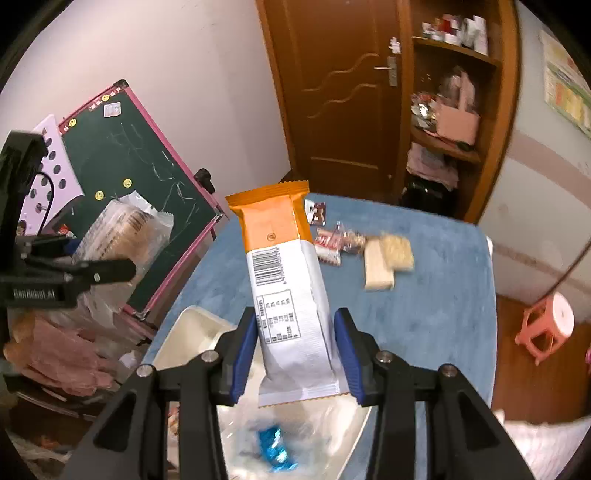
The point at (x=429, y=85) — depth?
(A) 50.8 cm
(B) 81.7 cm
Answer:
B
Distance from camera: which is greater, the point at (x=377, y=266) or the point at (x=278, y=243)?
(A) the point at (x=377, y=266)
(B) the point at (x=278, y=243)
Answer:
A
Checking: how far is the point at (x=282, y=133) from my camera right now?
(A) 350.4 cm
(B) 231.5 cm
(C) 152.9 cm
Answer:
C
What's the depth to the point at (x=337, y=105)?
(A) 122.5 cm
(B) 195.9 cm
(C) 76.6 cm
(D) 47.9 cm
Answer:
A
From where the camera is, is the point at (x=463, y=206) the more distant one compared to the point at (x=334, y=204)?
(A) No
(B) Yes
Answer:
B
